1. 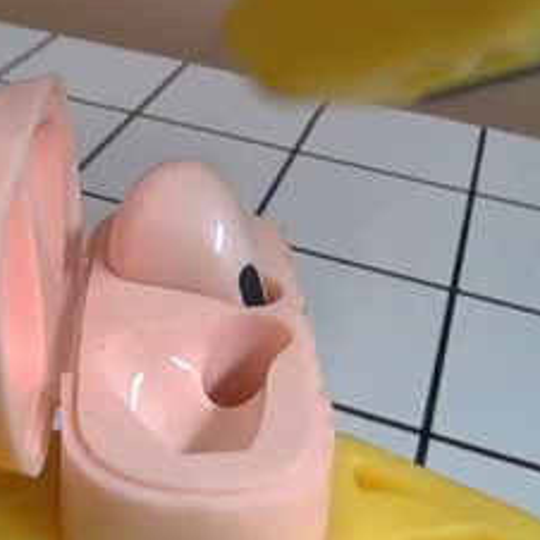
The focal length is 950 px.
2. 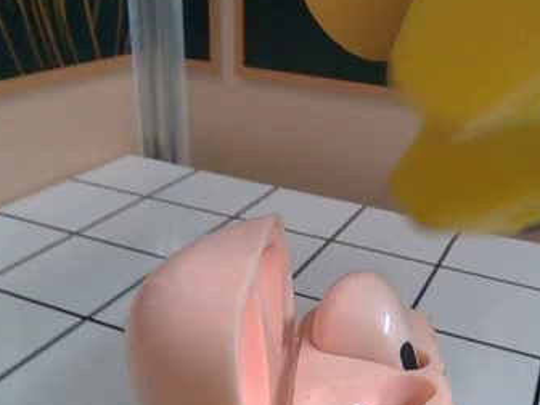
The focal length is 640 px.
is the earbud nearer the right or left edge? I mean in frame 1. left
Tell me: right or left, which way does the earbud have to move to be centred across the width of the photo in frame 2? left
